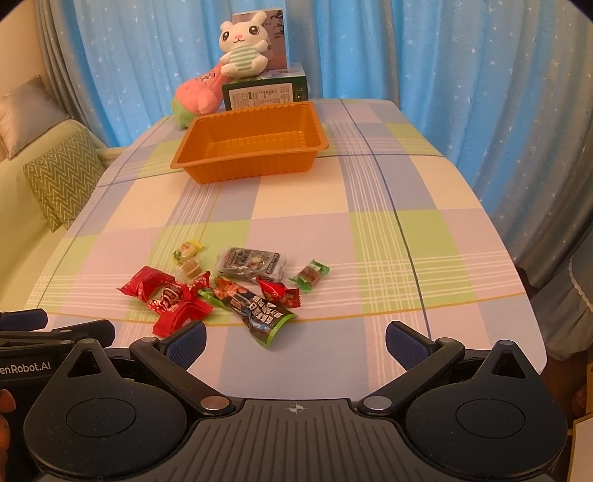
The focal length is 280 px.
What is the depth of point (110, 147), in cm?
125.3
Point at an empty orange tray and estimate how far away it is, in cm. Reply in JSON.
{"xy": [248, 162], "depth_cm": 44.1}
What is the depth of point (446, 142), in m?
0.816
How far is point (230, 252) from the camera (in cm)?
33.7
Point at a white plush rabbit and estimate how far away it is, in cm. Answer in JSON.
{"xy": [243, 44], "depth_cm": 50.4}
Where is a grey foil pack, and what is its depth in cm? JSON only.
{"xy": [252, 261], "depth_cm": 32.4}
